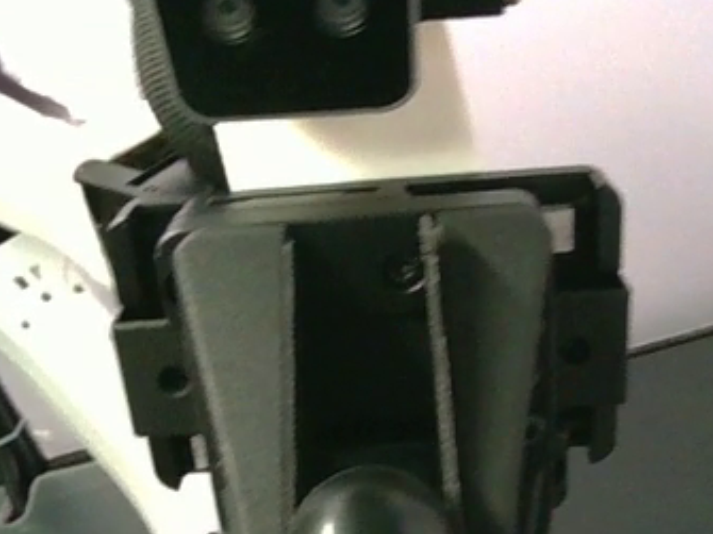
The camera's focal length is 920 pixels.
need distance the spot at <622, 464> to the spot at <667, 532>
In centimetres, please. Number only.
7.2
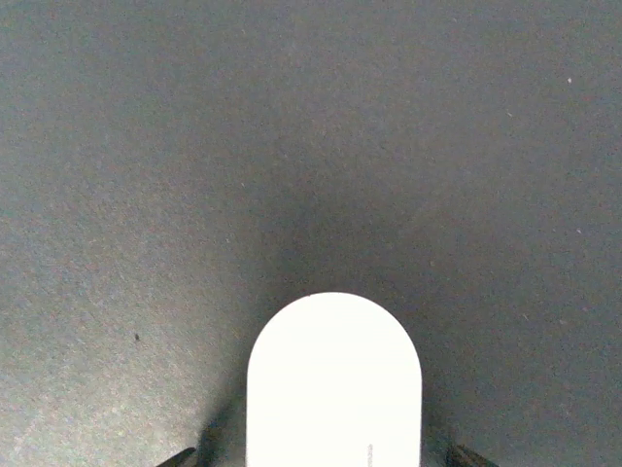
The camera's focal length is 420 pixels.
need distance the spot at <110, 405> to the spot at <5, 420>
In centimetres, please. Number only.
2.9
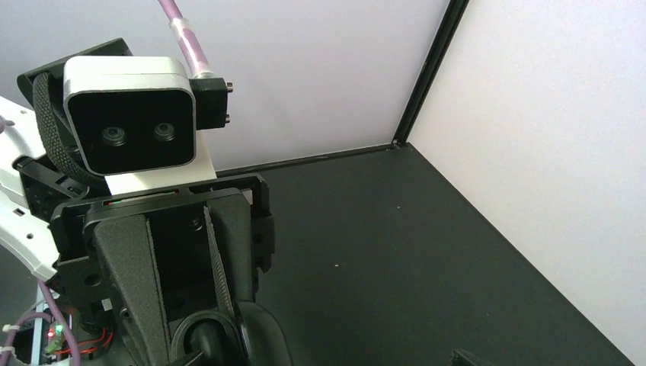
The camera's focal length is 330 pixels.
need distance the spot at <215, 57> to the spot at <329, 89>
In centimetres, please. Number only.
26.4
